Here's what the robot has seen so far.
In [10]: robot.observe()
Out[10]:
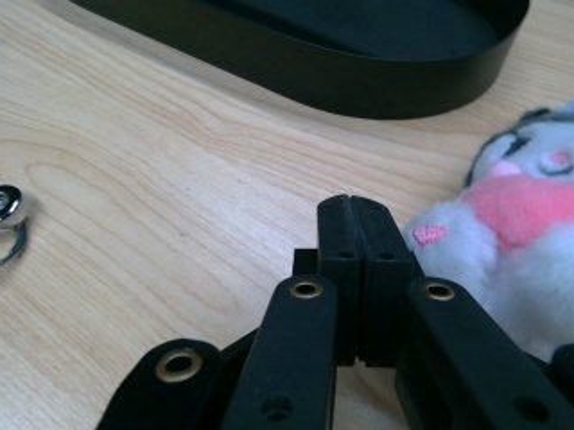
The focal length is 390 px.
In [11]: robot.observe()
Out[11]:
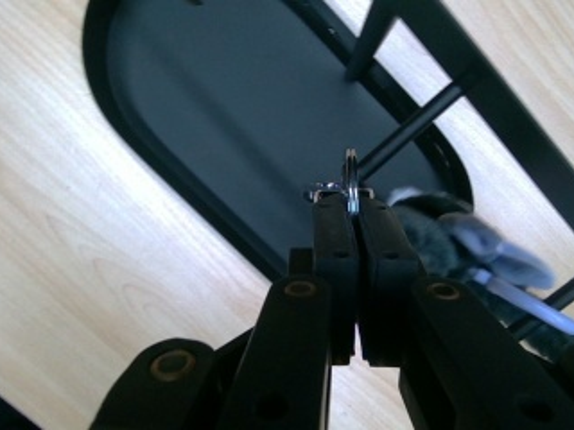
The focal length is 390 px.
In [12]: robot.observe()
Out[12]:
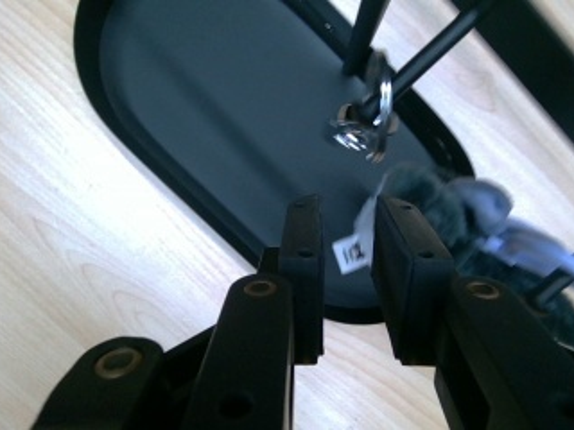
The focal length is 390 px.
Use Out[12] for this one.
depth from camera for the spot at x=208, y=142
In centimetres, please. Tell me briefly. Depth: 27.9 centimetres.
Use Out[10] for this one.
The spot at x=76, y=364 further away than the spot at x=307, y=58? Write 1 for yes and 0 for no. 0
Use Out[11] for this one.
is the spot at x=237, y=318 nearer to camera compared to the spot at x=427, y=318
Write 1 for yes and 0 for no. 0
